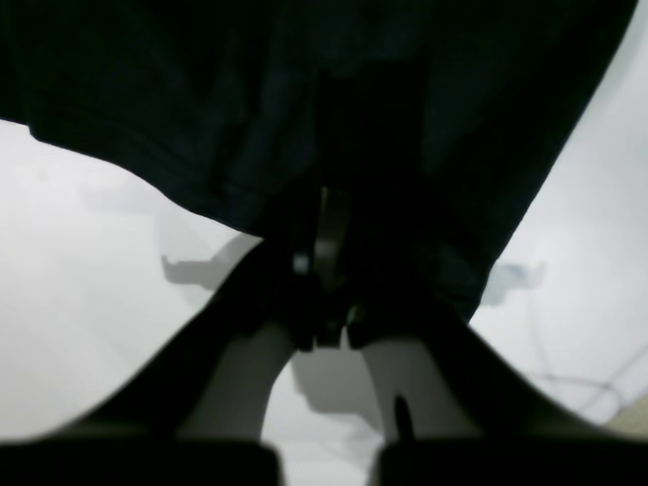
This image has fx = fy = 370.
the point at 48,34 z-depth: 13.8 cm
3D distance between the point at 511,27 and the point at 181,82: 12.2 cm
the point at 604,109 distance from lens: 15.1 cm
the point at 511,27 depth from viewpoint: 12.9 cm
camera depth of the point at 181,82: 13.9 cm
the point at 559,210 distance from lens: 16.8 cm
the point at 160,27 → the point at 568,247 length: 19.9 cm
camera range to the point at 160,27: 13.6 cm
